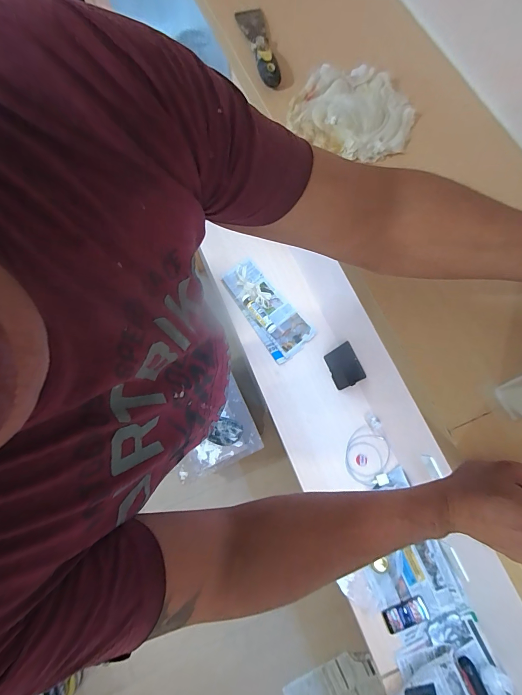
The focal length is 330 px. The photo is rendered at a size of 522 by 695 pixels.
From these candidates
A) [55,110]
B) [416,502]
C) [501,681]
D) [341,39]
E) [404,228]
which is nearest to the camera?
[55,110]

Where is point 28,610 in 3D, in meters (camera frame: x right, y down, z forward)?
(-0.129, 0.145, 0.181)

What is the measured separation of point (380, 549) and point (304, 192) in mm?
352

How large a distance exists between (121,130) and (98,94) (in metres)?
0.02

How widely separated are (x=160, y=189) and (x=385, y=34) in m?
0.68

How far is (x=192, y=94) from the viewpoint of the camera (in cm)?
19.4

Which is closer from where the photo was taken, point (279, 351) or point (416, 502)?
point (416, 502)

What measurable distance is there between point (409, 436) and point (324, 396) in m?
0.36

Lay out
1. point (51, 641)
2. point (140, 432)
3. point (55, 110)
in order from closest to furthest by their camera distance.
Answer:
point (55, 110) < point (51, 641) < point (140, 432)

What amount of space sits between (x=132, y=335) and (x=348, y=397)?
4.196 feet

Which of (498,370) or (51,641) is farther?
(498,370)

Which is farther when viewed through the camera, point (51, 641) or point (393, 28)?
point (393, 28)

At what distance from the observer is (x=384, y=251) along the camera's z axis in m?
0.33

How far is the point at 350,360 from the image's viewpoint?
54.16 inches

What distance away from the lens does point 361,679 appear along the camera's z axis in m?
1.63

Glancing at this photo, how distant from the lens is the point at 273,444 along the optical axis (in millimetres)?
1895

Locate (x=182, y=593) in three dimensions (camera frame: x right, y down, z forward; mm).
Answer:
(-63, 199, 265)

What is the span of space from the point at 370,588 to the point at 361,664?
0.87 m

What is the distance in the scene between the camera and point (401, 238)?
0.31 metres

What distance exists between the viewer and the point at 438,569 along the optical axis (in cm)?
118.8

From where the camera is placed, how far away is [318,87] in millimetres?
505

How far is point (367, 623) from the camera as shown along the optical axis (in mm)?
1168

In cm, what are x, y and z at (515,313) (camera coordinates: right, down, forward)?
(33.0, -4.4, 42.6)
